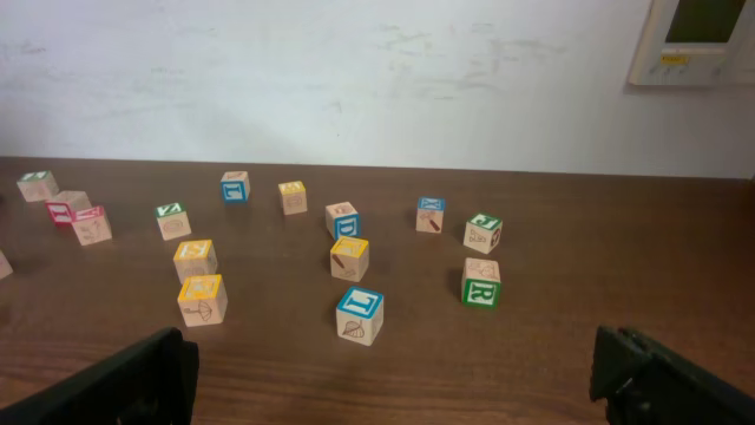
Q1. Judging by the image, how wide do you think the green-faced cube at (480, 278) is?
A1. The width across the green-faced cube at (480, 278) works out to 32 mm.

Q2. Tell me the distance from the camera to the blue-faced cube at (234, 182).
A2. The camera sees the blue-faced cube at (234, 182) at a depth of 511 mm.

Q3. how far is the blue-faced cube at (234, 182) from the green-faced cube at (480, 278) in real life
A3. The estimated distance from the blue-faced cube at (234, 182) to the green-faced cube at (480, 278) is 343 mm.

